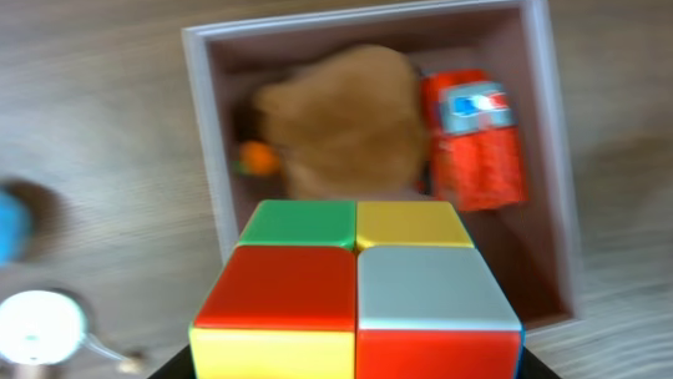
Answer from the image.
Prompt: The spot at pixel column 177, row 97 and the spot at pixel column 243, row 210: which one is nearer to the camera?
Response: The nearer one is the spot at pixel column 243, row 210.

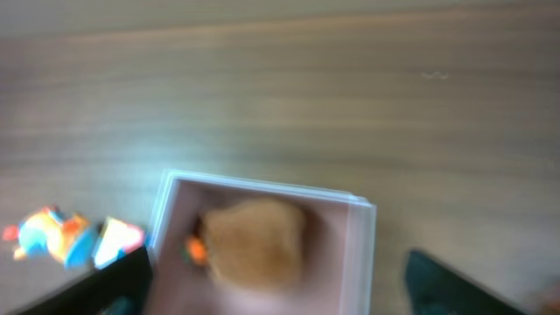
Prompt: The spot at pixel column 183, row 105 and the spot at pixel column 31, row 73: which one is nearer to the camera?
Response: The nearer one is the spot at pixel column 183, row 105.

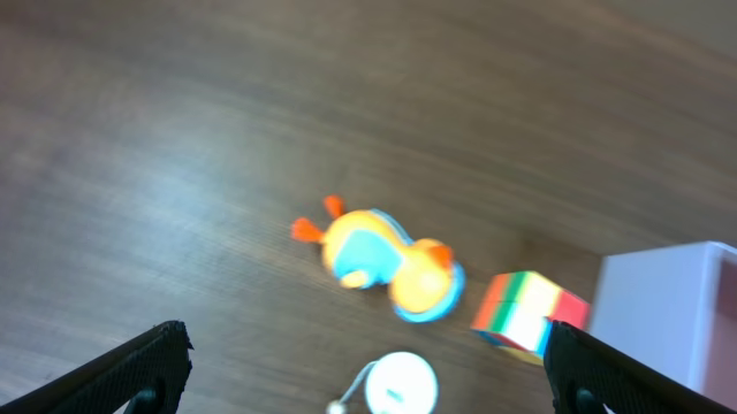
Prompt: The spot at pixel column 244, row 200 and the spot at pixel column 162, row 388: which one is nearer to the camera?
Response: The nearer one is the spot at pixel column 162, row 388.

